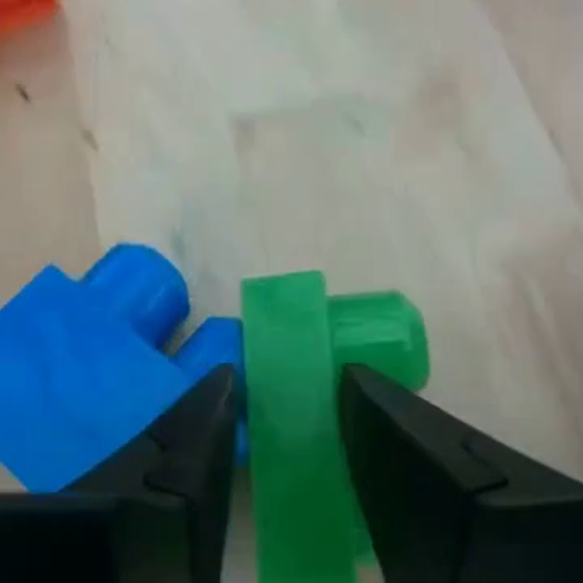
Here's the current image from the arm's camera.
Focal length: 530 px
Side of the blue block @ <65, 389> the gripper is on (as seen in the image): right
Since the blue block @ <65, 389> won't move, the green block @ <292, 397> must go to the left in the image to meet it.
